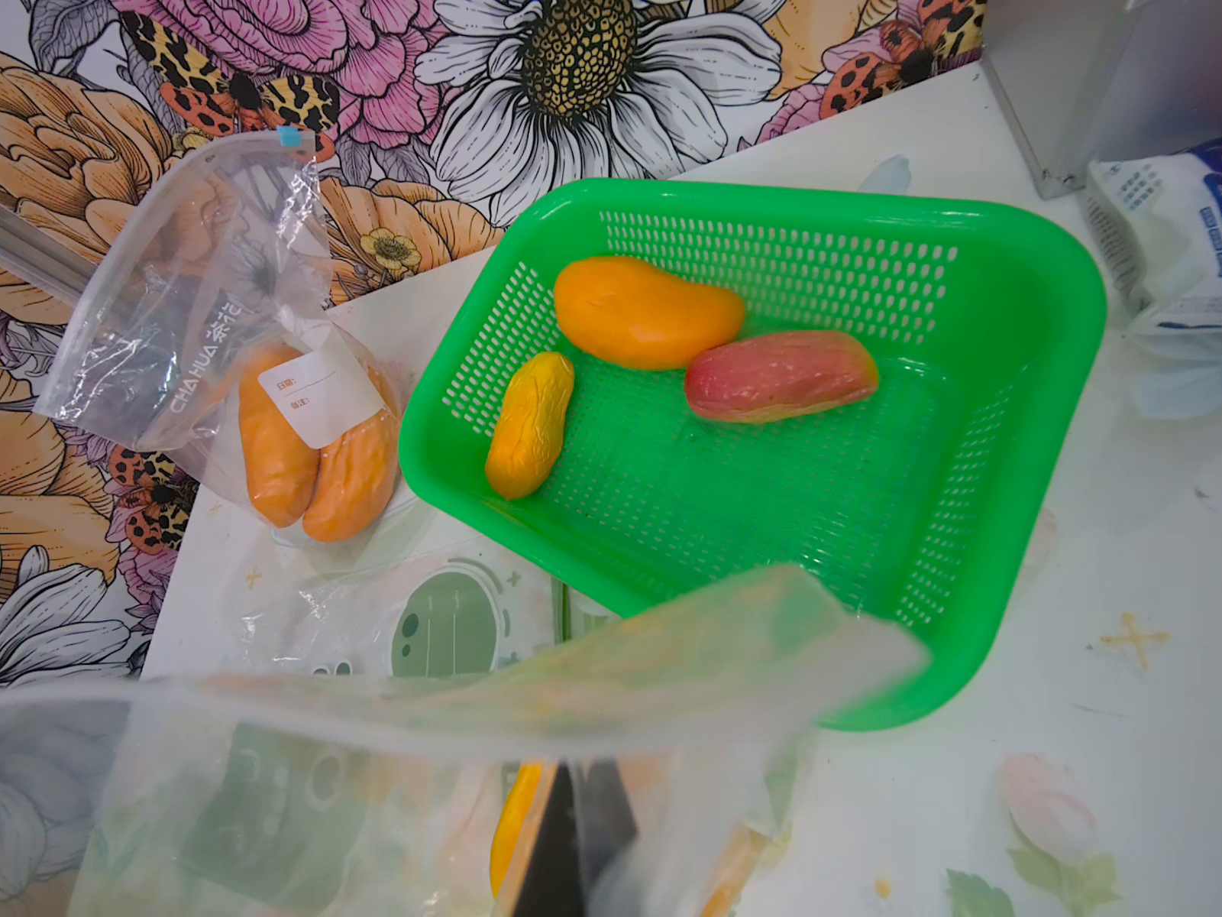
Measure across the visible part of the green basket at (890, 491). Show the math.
Real size: about 38.1 cm
Edges: (502, 241), (1033, 523)
Size in pixels = sqrt((1033 - 502)^2 + (523 - 241)^2) = 601 px
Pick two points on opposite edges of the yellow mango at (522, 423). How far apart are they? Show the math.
Real size: about 5.3 cm
Edges: (499, 417), (563, 435)
Size in pixels = sqrt((563 - 499)^2 + (435 - 417)^2) = 66 px
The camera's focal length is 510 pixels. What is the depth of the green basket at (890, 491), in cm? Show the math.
Depth = focal length * real size / size in pixels = 510 * 38.1 / 601 = 32.3 cm
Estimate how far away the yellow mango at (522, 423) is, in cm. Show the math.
Depth = focal length * real size / size in pixels = 510 * 5.3 / 66 = 41.0 cm
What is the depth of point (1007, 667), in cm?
27.7
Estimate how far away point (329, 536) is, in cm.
47.3
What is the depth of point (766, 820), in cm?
29.7
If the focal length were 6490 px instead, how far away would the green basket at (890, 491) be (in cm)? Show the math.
Depth = focal length * real size / size in pixels = 6490 * 38.1 / 601 = 411.4 cm
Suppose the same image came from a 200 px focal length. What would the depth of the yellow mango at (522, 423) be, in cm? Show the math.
Depth = focal length * real size / size in pixels = 200 * 5.3 / 66 = 16.1 cm
